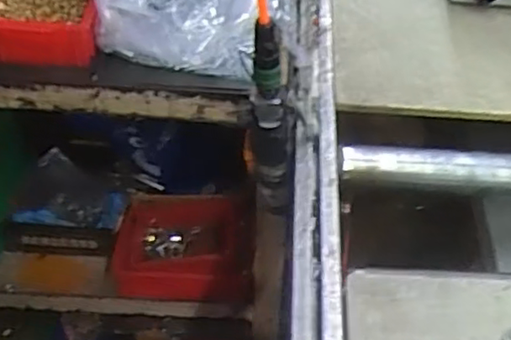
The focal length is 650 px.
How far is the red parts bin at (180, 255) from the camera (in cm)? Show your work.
Edges: (112, 251), (251, 250)
Actual size ~ 20.7 cm
Size in pixels = sqrt((251 - 112)**2 + (251 - 250)**2) = 139 px
Depth = focal length * actual size / size in pixels = 650 * 20.7 / 139 = 96.8 cm
